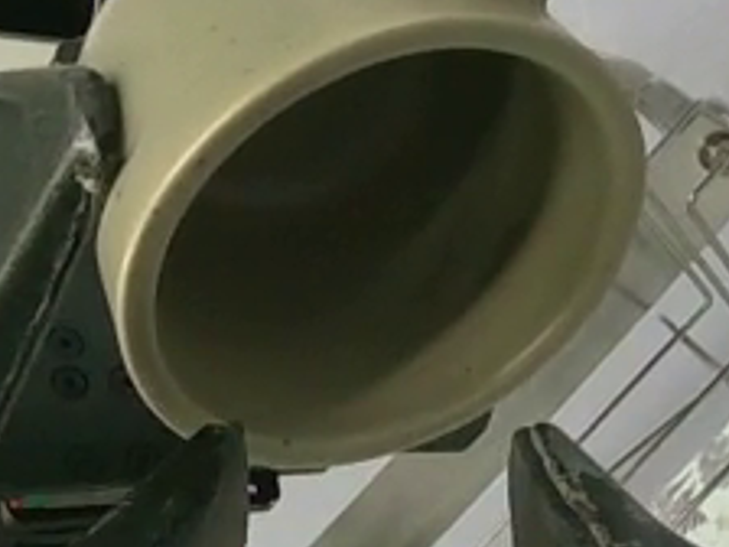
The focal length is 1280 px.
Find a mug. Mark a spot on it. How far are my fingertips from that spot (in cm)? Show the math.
Where the fingertips would meet: at (379, 444), depth ≈ 14.9 cm
Mug: at (379, 190), depth ≈ 19.1 cm
Forward = object depth - fingertip depth = 19.1 - 14.9 = 4.2 cm
Right of the fingertips ≈ 0.0 cm
Down from the fingertips ≈ -3.3 cm
Straight-line distance = √(forward² + right² + down²) = √(4.2² + 0.0² + (-3.3)²) = 5.3 cm
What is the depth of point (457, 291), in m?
0.18
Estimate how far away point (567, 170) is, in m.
0.16
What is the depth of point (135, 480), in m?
0.21
